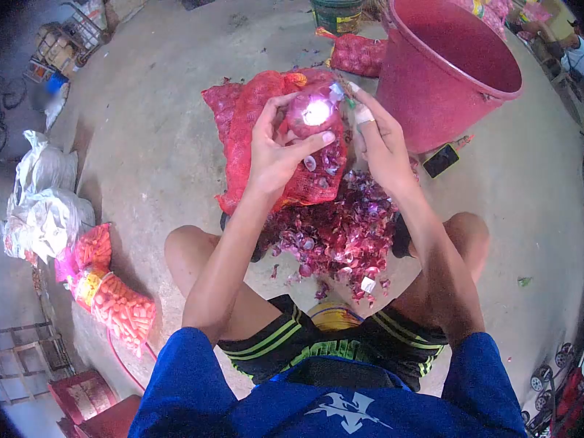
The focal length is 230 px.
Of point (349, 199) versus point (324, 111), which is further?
point (349, 199)

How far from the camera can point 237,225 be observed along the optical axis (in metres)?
0.296

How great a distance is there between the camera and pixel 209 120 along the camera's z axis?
0.939 metres

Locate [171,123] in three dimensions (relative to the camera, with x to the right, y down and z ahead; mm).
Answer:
(-628, -499, 976)

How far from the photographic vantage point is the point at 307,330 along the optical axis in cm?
46.5

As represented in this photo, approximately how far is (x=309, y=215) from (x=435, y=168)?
54.0 cm

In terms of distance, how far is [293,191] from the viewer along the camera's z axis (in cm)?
74.6

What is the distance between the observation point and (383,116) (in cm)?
24.8

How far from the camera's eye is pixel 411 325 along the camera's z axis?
1.124ft

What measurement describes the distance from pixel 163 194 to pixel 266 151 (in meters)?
0.893

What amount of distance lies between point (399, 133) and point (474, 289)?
0.256m

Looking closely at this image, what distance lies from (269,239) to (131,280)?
2.657 feet

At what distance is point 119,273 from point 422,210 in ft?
4.486

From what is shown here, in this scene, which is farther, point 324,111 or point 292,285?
point 292,285

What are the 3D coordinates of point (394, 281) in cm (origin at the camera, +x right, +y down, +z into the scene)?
(39.1, 23.8, 77.7)

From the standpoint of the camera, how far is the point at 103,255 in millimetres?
849

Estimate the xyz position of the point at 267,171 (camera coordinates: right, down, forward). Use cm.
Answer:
(-3.1, -6.1, 28.5)

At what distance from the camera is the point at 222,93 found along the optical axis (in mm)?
752

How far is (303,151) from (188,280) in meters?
0.284

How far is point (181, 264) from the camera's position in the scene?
0.351 meters
